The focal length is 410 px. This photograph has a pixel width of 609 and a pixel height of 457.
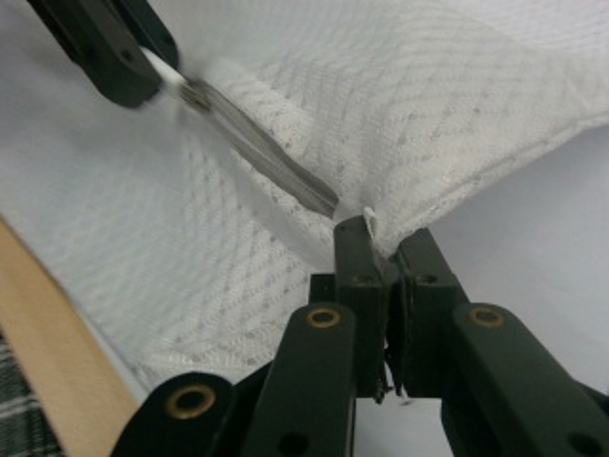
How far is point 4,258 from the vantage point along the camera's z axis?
192 mm

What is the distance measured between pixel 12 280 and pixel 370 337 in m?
0.17

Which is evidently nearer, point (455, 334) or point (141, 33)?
point (455, 334)

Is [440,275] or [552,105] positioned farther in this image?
[552,105]

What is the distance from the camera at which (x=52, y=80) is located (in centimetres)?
23.2

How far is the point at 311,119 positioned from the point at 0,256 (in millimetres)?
150

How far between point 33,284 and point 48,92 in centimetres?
10.7

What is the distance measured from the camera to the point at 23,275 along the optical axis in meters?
0.19

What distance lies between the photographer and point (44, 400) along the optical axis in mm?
163

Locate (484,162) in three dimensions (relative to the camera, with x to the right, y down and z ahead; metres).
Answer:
(0.053, -0.019, 0.118)

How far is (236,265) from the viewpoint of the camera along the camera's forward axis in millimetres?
153

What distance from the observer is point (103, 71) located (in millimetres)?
132

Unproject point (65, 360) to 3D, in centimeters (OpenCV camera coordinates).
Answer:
(-9.2, 5.1, 16.8)

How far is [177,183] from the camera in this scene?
0.594ft

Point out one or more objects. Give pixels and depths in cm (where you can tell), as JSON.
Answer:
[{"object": "zipper", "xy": [263, 151], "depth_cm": 16.3}, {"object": "fabric", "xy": [472, 105]}]

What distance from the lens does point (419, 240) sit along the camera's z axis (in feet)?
0.30

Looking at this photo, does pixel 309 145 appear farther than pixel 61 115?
No
